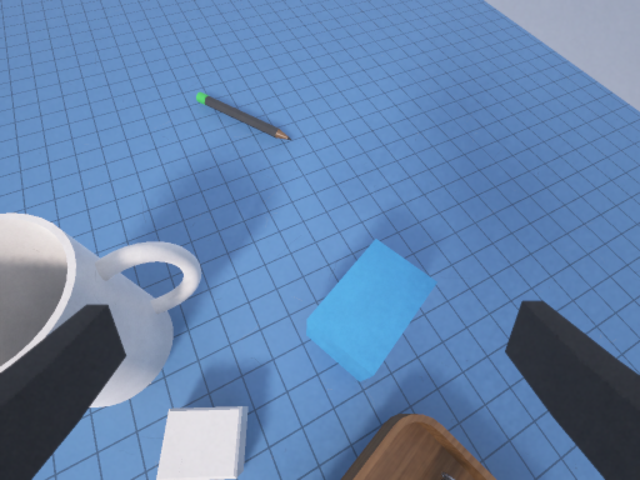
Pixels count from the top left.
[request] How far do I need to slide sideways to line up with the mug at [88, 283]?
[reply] 9.4 centimeters to the left, roughly.
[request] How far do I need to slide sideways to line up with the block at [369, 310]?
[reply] 3.0 centimeters to the right, roughly.
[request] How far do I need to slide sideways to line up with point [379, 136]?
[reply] 6.4 centimeters to the right, roughly.
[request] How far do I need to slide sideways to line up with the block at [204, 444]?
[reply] 5.9 centimeters to the left, roughly.
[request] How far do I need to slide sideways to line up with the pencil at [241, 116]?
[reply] 7.2 centimeters to the left, roughly.
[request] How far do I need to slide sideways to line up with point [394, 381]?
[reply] 5.1 centimeters to the right, roughly.
